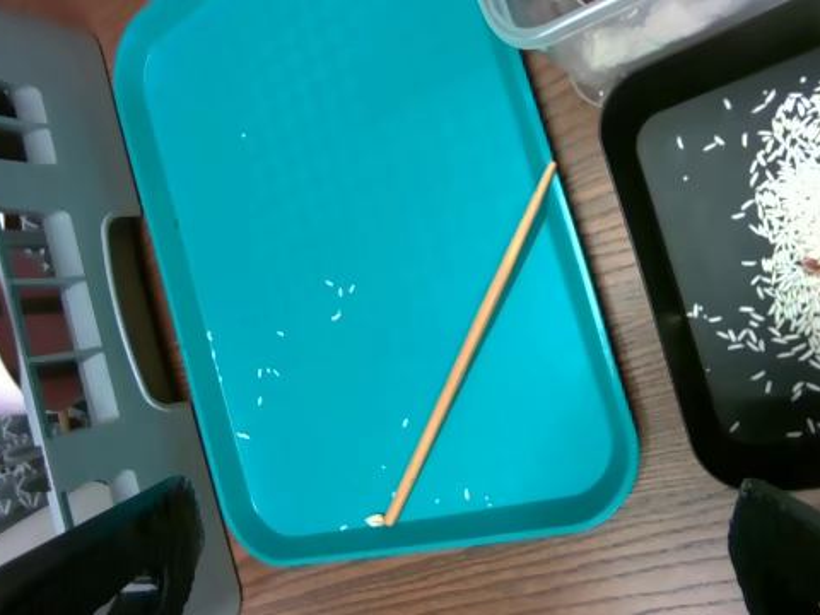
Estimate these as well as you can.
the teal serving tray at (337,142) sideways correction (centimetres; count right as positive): -8.2
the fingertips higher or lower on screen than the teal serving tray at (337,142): lower
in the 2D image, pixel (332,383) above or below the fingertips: above
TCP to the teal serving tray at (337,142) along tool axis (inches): 11.4
